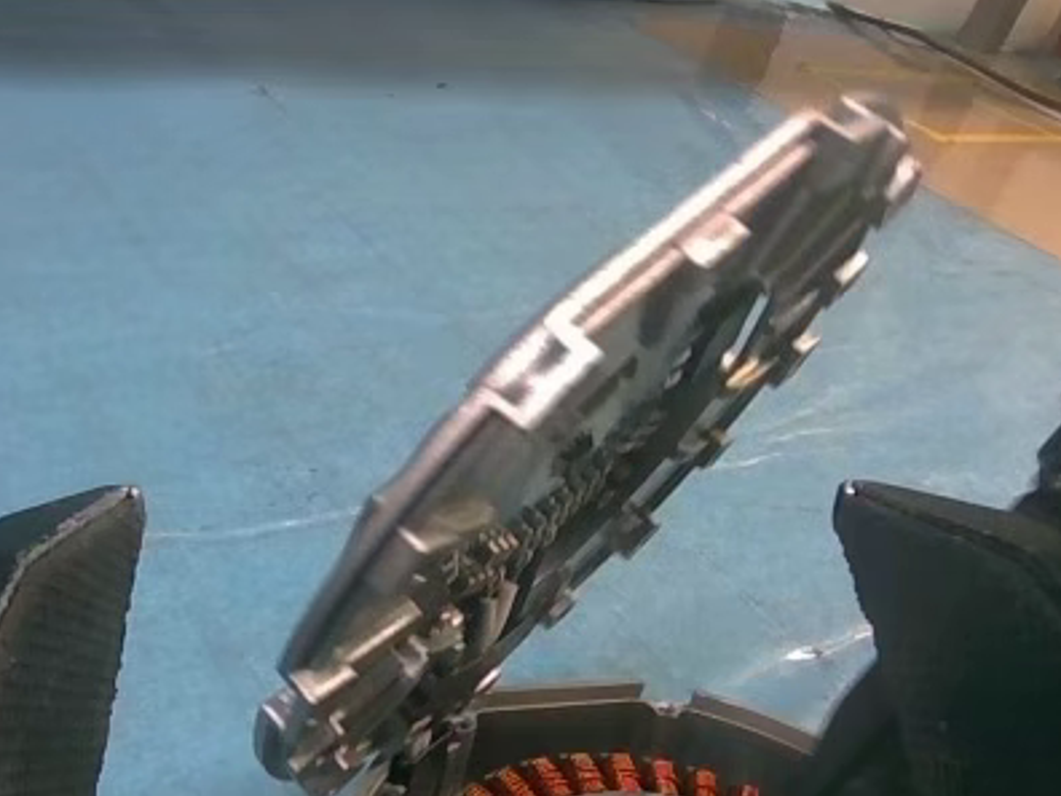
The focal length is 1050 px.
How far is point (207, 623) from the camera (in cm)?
18.7
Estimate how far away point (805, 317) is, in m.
0.122
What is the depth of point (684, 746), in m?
0.161
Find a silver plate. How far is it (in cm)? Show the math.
Location: (542, 481)
Endpoints: (282, 775), (875, 105)
Span in pixels = √((875 - 282)² + (775 - 105)²) = 895 px
Actual span ≈ 9.6 cm
Depth = focal length · actual span / span in pixels = 1050 · 9.6 / 895 = 11.3 cm
